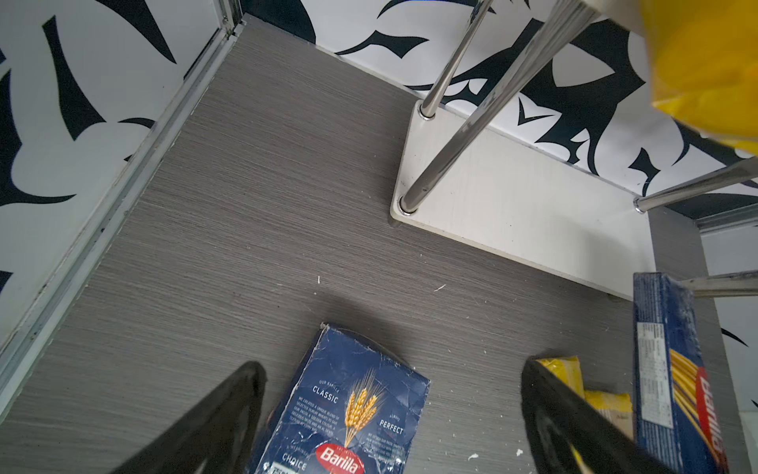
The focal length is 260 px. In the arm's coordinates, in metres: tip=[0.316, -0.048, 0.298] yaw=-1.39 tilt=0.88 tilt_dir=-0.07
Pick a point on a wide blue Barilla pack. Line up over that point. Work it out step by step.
Wide blue Barilla pack: pixel (340, 427)
Where the gripper would land: (328, 352)
Offset right in the picture ≈ 0.017 m
Offset up in the picture ≈ -0.063 m
Picture right, in the arm's axes = (cos(yaw), sin(yaw)) = (cos(-1.39), sin(-1.39)) = (0.180, -0.984)
Picture up, in the arm's axes = (-sin(yaw), cos(yaw)) = (0.984, 0.180)
Move = offset right × picture right + offset up × picture up = 0.017 × (0.180, -0.984) + (-0.063) × (0.984, 0.180) = (-0.059, -0.028) m
Goal = tip + move = (0.316, -0.048) + (-0.059, -0.028) = (0.257, -0.076) m
Length of the move = √((-0.059)² + (-0.028)²) = 0.065 m
Lined up already (within 0.02 m)? 0.065 ≥ 0.02, so no
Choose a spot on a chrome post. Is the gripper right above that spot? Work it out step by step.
Chrome post: pixel (572, 15)
Where the gripper would land: (328, 352)
Offset right in the picture ≈ 0.081 m
Offset up in the picture ≈ 0.151 m
Picture right, in the arm's axes = (cos(yaw), sin(yaw)) = (cos(-1.39), sin(-1.39)) = (0.180, -0.984)
Picture up, in the arm's axes = (-sin(yaw), cos(yaw)) = (0.984, 0.180)
Move = offset right × picture right + offset up × picture up = 0.081 × (0.180, -0.984) + 0.151 × (0.984, 0.180) = (0.163, -0.053) m
Goal = tip + move = (0.316, -0.048) + (0.163, -0.053) = (0.479, -0.101) m
Length of the move = √(0.163² + (-0.053)²) = 0.171 m
Lined up (within 0.02 m)? 0.171 ≥ 0.02, so no
